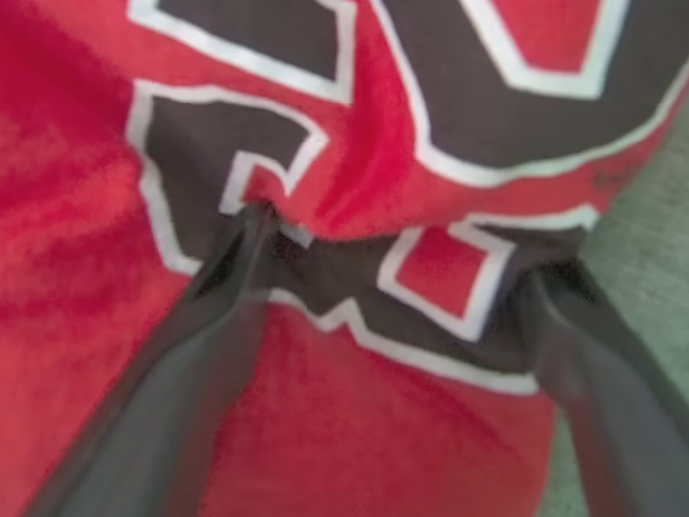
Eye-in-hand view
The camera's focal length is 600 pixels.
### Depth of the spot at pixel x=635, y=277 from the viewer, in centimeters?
around 8.4 cm

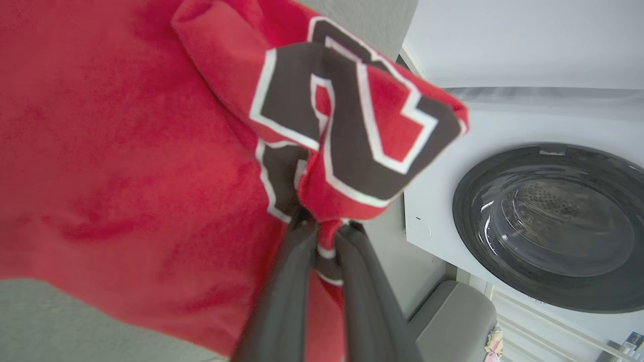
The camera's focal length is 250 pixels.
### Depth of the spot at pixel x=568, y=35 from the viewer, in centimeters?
around 45.2 cm

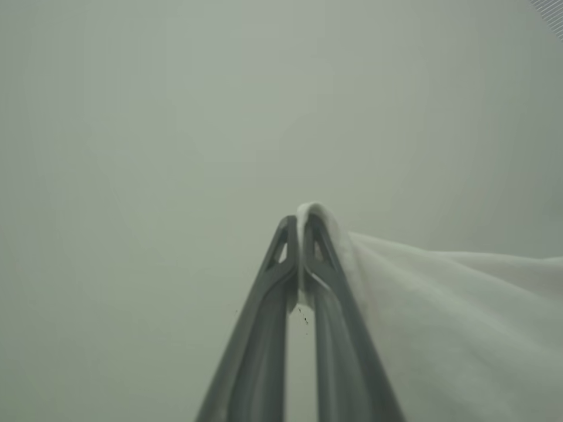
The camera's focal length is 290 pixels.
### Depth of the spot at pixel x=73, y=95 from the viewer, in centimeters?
around 50.9 cm

